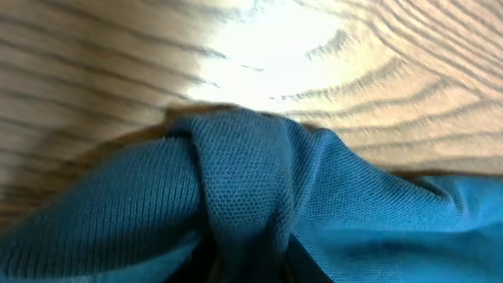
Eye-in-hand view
1. how far up or down should you move the gripper, in its own frame, to line up on the teal fabric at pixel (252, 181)? [meters]
Estimate: 0.027 m up.
2. Estimate the left/right move needed to align the gripper with the teal fabric. [meters]
Maybe 0.001 m right.
